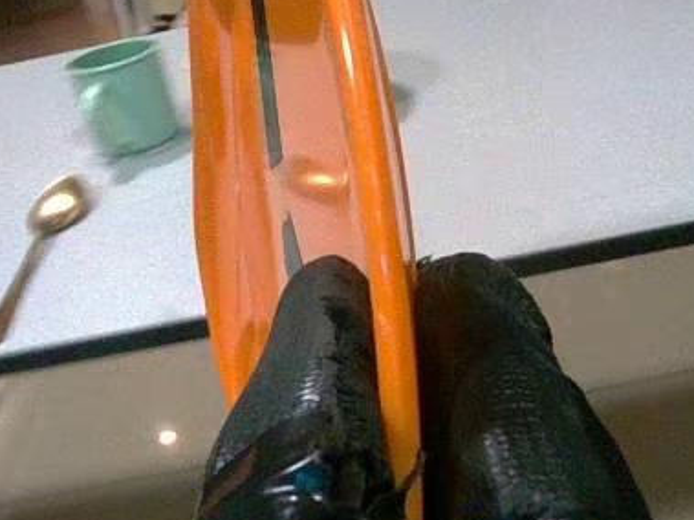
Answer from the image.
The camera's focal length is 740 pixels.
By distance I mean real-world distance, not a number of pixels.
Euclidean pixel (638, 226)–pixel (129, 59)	40.2 cm.
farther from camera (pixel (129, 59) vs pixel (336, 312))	Pixel (129, 59).
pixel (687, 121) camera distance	47.3 cm.
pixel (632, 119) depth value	48.7 cm.
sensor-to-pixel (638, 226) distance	39.0 cm.
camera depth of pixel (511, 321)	7.6 cm.
